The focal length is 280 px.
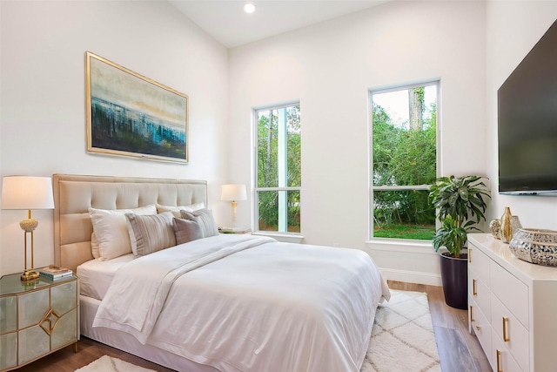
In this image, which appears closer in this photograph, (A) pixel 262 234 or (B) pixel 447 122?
(B) pixel 447 122

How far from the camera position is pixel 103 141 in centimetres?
271

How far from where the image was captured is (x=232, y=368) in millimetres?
1508

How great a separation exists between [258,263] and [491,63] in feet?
10.2

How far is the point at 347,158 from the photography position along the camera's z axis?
3754 mm

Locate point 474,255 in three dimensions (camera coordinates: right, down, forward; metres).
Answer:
(1.46, 0.52, 2.06)

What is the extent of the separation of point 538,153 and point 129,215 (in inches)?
116

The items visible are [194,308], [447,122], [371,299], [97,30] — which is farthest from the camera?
[447,122]

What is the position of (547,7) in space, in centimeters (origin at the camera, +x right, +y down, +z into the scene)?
(164, -109, 169)

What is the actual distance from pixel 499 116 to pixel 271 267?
2.25m

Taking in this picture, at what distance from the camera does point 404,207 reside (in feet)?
11.9

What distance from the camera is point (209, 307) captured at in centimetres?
160

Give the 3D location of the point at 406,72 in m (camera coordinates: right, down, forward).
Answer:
(1.59, -1.42, 3.47)

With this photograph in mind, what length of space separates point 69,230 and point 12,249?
0.36 metres

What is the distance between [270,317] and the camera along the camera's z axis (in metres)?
1.43

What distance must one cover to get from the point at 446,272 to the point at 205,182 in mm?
3123

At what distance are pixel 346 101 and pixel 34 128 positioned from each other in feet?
11.0

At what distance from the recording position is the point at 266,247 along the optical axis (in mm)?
2598

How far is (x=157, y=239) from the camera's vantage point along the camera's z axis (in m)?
2.44

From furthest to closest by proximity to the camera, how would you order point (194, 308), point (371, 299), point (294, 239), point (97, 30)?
point (294, 239), point (97, 30), point (371, 299), point (194, 308)

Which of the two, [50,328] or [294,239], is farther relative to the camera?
[294,239]

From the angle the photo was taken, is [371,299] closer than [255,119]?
Yes

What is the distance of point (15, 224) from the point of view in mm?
2098
